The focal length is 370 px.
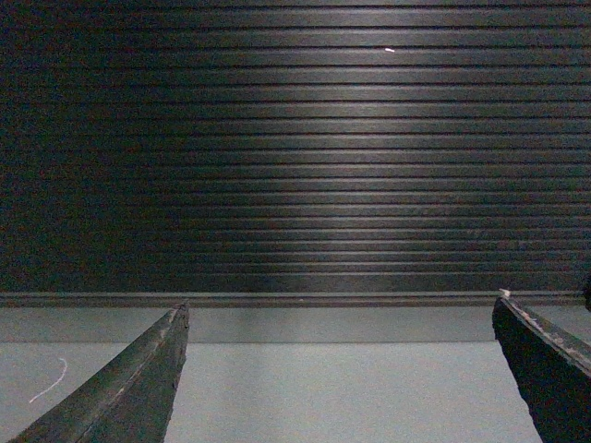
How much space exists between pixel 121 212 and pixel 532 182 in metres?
0.654

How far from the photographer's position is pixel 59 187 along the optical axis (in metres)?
0.573

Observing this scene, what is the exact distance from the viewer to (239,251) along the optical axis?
637 mm

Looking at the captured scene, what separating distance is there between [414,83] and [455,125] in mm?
88

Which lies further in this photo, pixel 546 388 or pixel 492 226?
pixel 492 226

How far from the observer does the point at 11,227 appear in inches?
23.63

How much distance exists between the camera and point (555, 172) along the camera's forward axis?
56.8 cm

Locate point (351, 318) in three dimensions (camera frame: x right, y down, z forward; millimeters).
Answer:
(90, 168, 693)

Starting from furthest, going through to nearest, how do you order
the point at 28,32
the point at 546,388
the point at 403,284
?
1. the point at 403,284
2. the point at 28,32
3. the point at 546,388

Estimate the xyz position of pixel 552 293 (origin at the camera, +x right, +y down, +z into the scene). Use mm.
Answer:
(453, 118, 670)

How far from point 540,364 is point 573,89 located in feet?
1.955

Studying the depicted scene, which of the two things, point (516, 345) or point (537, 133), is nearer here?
point (516, 345)

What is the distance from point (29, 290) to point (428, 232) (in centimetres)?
70.7

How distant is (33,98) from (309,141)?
395mm

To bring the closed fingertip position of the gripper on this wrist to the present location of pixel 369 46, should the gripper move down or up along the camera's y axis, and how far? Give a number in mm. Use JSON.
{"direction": "up", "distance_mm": 269}

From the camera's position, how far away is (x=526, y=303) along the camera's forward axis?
2.214 feet

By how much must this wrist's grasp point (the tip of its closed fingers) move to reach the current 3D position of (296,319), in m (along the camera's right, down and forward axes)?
(-0.020, 0.147, 0.592)

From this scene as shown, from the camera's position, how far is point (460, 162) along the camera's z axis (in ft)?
1.851

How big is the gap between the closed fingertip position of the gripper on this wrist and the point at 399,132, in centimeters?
49.4

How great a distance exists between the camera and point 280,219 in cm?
60.8

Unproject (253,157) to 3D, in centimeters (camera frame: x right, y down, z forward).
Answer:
(-7.4, -10.8, 55.9)

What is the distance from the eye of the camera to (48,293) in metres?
0.663

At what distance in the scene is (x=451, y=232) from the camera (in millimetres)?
619

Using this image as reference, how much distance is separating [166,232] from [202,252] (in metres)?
0.068

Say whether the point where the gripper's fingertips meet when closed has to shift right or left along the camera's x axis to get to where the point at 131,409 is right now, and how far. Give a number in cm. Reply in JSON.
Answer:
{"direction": "left", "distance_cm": 4.2}

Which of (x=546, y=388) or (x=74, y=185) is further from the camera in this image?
(x=74, y=185)

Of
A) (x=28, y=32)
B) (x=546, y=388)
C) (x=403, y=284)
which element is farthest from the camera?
(x=403, y=284)
